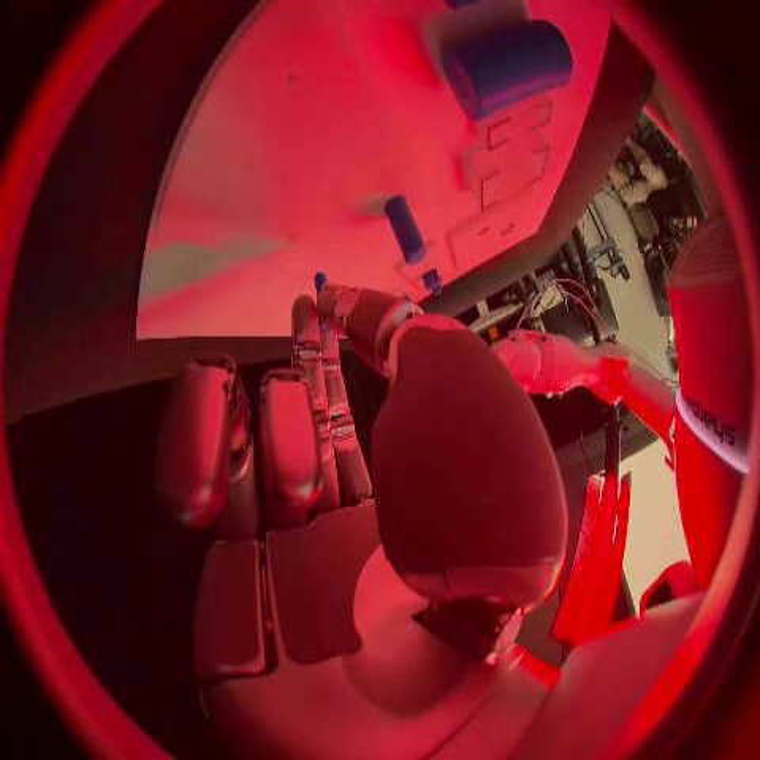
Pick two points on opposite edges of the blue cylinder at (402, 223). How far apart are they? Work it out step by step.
True span ≈ 4.4 cm
Edges: (392, 198), (419, 262)
Apparent span = √((419 − 392)² + (262 − 198)²) = 69 px
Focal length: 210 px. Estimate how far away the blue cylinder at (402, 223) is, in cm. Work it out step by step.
Depth = focal length × true span ÷ apparent span = 210 × 4.4 ÷ 69 = 13.4 cm
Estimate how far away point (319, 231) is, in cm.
14.3
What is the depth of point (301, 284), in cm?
19.1
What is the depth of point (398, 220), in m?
0.131
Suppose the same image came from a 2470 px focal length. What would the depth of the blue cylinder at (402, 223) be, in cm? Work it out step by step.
Depth = focal length × true span ÷ apparent span = 2470 × 4.4 ÷ 69 = 157.5 cm
